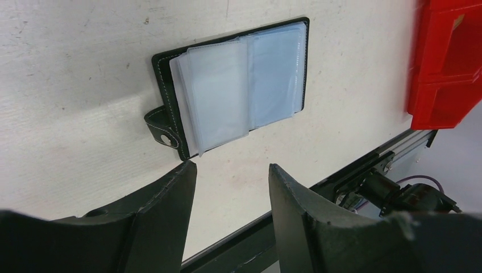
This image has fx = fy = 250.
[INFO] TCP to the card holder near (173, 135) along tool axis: 5.3 cm
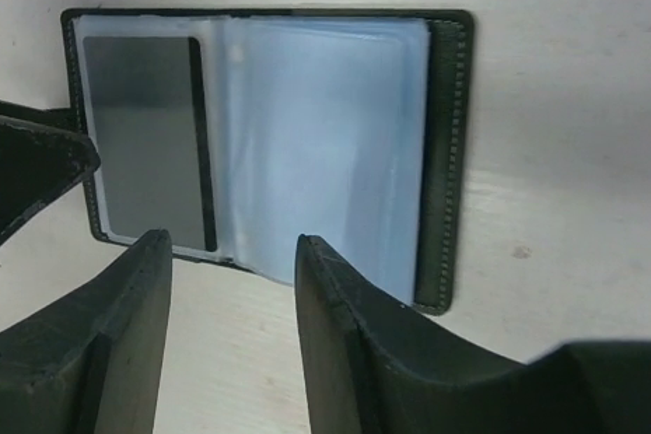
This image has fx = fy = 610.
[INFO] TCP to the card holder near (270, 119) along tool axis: 6.9 cm
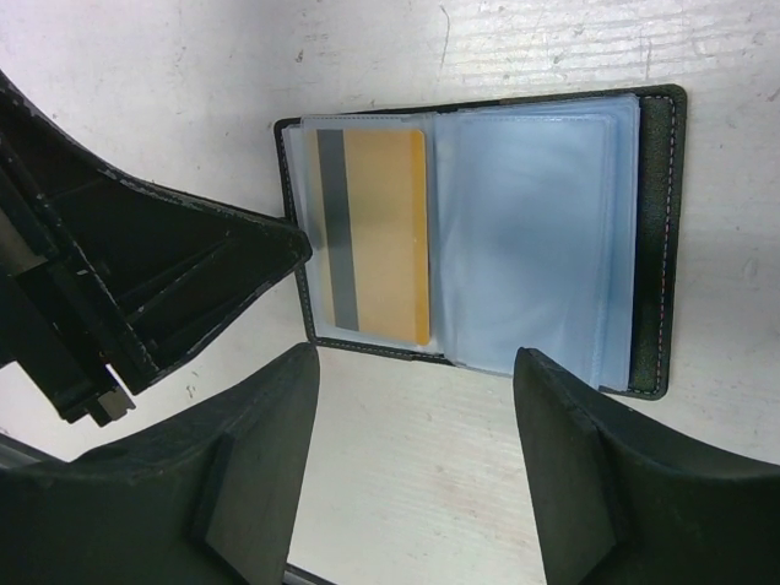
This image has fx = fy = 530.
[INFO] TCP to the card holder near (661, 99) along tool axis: 6.4 cm
